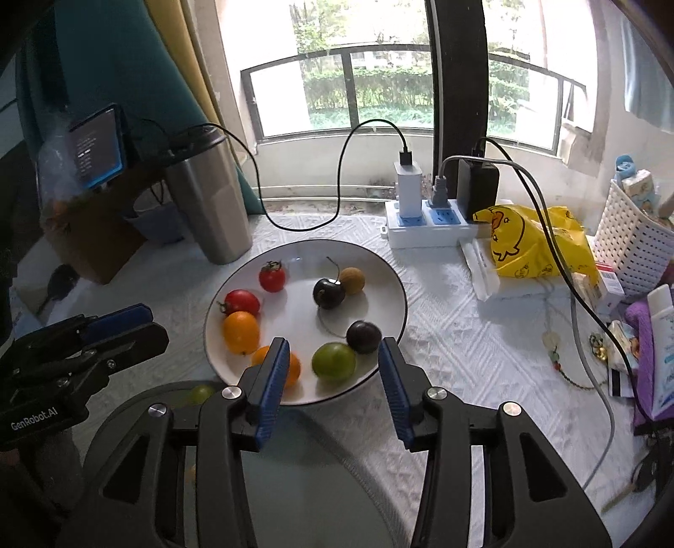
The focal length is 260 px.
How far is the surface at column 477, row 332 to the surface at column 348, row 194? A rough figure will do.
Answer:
182 cm
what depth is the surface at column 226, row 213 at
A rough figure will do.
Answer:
28 cm
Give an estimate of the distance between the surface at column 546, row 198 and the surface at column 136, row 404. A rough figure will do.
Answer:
223 cm
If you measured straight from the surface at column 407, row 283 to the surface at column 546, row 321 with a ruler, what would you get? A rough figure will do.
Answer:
15 cm
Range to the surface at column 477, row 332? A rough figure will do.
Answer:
20 cm
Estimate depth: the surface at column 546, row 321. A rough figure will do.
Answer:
18 cm
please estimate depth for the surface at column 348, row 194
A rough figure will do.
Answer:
189 cm
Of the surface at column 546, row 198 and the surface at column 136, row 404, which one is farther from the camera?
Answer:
the surface at column 546, row 198
